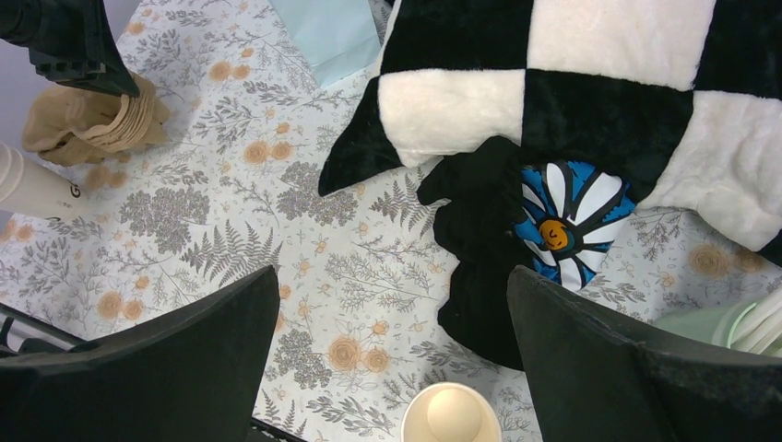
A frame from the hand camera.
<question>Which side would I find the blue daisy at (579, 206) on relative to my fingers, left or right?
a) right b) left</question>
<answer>a</answer>
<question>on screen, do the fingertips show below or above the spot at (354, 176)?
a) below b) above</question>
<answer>a</answer>
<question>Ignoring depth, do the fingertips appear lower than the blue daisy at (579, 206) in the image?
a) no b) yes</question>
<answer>b</answer>
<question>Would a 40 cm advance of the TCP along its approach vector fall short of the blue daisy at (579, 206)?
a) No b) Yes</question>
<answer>a</answer>
